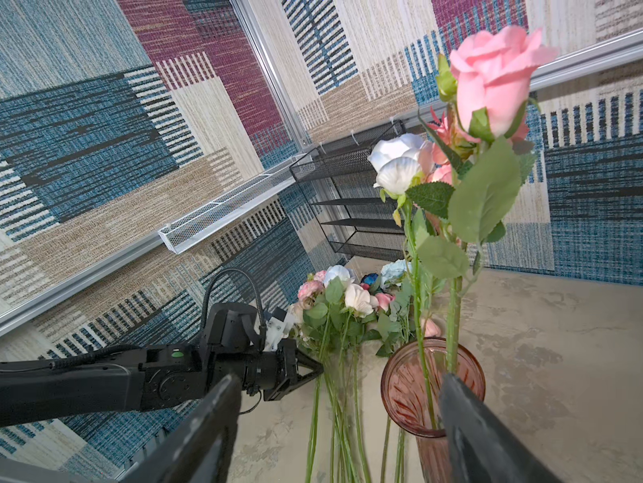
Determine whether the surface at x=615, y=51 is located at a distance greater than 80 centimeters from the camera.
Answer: No
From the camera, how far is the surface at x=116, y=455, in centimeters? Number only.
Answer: 67.6
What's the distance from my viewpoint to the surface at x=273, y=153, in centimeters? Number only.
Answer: 87.2
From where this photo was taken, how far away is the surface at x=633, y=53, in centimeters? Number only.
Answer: 30.6
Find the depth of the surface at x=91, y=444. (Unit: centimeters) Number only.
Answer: 64.7
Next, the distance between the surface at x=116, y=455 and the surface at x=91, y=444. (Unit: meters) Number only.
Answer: 0.062
